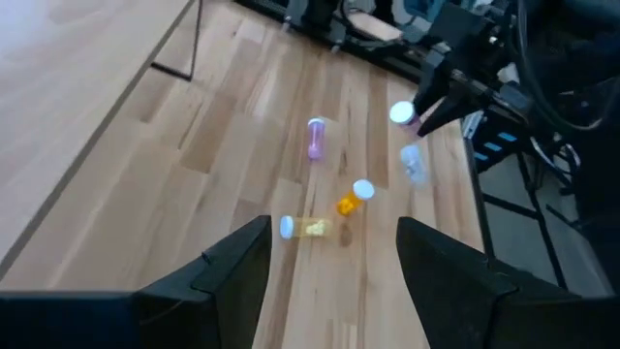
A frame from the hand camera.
What's the distance between the gripper's fingertips and the pink bottle at x=315, y=124? Give it in inches.
~15.5 in.
State the lateral offset of the white cap at x=362, y=185 with respect to the gripper tips. Give it in inches.
Right by 2.2 in.
Still short of the white cap at x=362, y=185 after the jaws advance 20 in straight ahead? (Y/N)
N.
